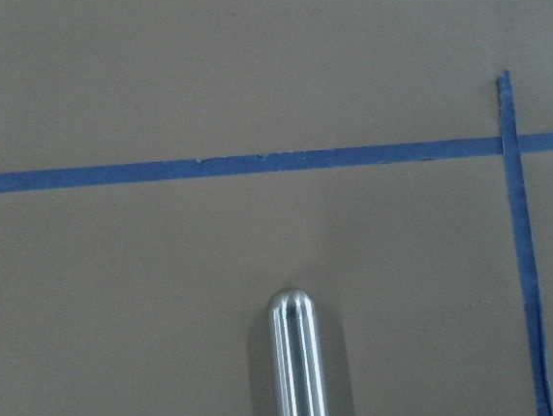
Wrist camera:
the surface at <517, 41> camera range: 25 centimetres
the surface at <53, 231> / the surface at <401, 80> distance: 20 centimetres
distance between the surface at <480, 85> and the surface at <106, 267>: 22 centimetres
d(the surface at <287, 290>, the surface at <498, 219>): 12 centimetres
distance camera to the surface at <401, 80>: 24 centimetres
